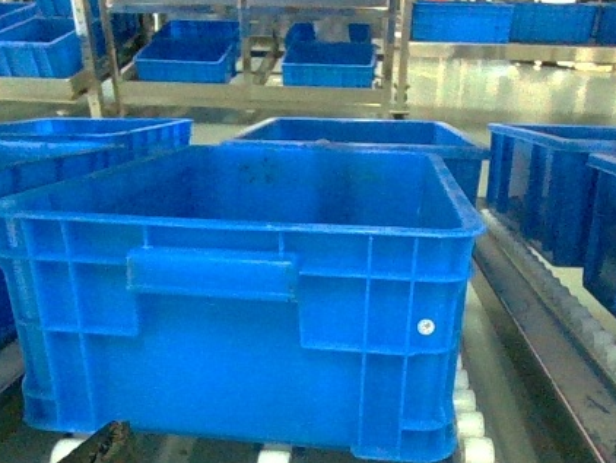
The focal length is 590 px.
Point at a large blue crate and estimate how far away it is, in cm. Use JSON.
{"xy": [237, 303], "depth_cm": 36.8}
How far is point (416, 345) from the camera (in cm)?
36.6
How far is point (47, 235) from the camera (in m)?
0.367
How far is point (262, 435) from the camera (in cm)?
41.2
